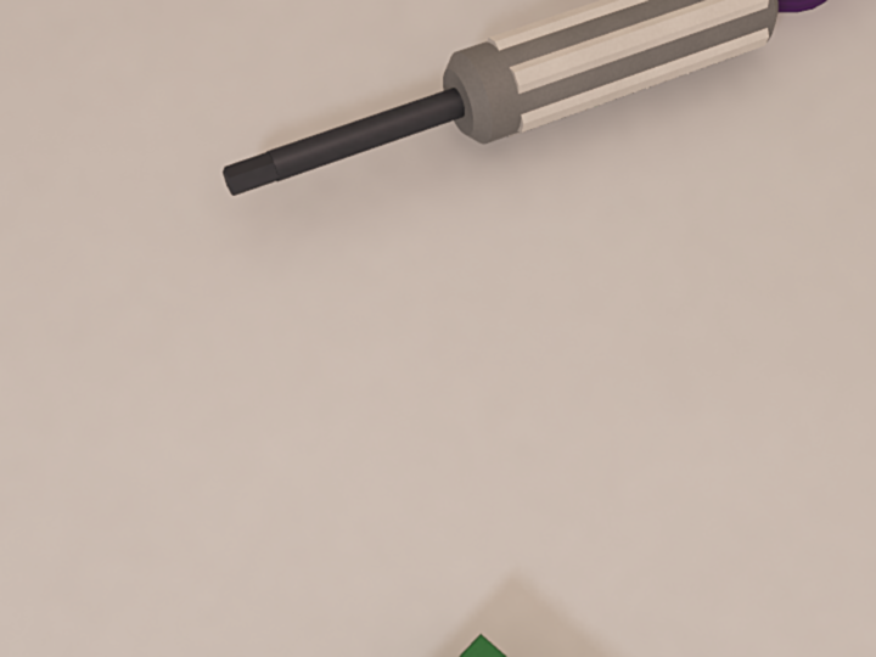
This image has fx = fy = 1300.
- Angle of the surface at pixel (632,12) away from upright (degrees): 85 deg
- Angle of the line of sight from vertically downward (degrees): 34 deg
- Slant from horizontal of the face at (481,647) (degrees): 2 deg
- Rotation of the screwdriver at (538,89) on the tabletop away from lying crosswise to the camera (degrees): 26 deg
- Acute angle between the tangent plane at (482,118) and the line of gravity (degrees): 11 deg
